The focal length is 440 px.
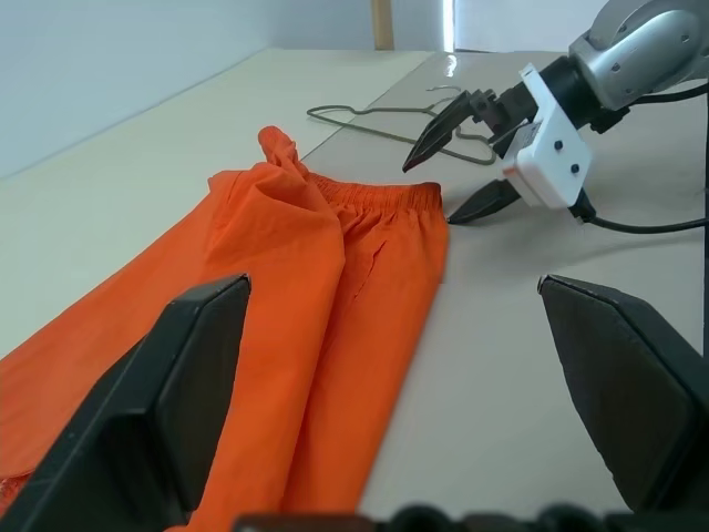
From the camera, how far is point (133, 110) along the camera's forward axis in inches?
29.47

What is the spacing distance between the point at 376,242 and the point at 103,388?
293 millimetres

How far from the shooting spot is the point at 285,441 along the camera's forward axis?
225 millimetres

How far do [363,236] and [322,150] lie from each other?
0.222m

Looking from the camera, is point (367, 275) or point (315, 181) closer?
point (367, 275)

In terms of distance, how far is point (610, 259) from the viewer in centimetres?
31.1

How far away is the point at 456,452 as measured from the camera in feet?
0.753

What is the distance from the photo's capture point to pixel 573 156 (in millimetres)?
267

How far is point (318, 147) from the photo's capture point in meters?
0.548

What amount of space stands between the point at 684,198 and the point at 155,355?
417 millimetres

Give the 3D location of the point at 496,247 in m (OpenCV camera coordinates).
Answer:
(0.112, -0.013, 0.343)

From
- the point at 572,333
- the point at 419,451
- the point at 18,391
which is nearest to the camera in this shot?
the point at 572,333

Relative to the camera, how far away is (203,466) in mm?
73

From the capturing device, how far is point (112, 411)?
0.197ft

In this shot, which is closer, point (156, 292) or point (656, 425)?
point (656, 425)

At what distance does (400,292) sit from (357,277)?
0.120 feet

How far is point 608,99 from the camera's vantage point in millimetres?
284

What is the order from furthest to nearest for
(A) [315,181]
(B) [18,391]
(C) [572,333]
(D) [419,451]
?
1. (A) [315,181]
2. (B) [18,391]
3. (D) [419,451]
4. (C) [572,333]

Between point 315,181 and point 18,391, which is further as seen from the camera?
point 315,181

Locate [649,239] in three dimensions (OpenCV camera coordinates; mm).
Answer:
(219, -18, 320)

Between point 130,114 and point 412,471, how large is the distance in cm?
75.5

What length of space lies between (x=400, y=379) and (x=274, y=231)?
14.5cm

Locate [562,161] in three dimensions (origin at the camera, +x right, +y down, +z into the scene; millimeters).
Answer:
(126, -62, 263)
